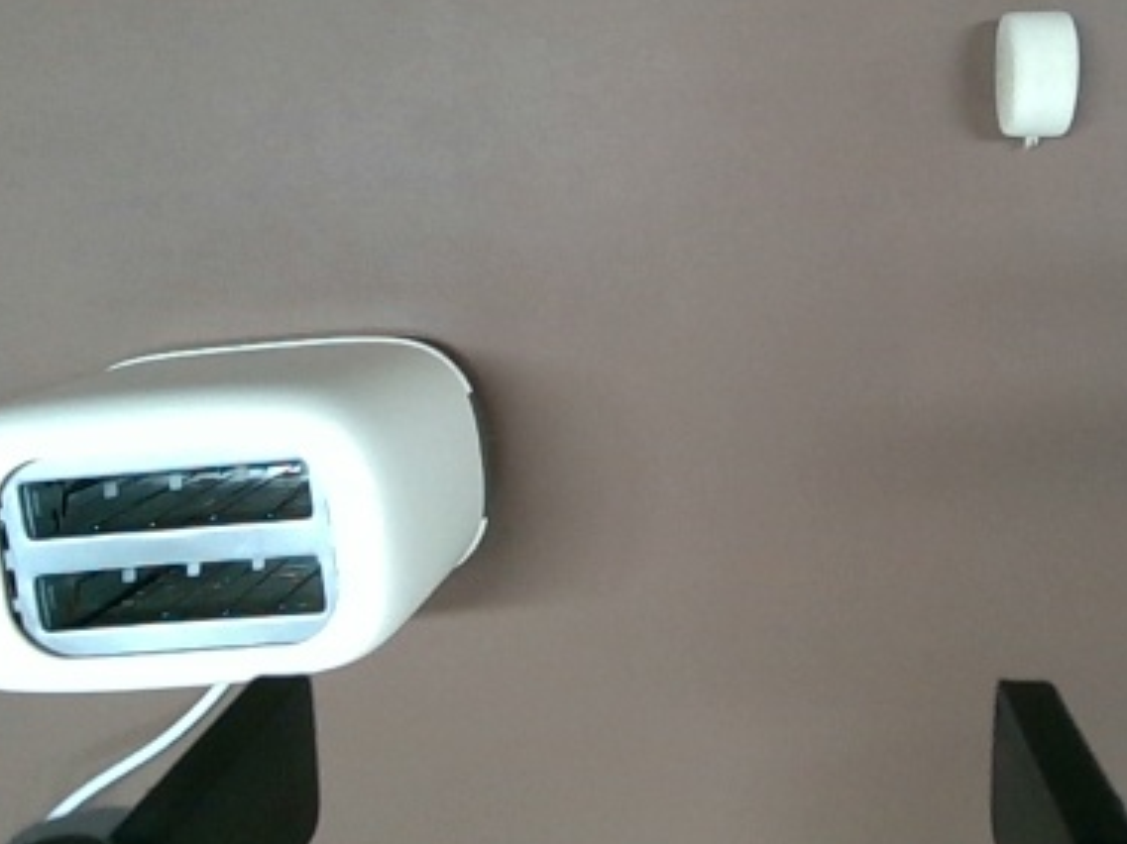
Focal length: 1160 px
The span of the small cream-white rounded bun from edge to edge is four centimetres.
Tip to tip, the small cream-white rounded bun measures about six centimetres.
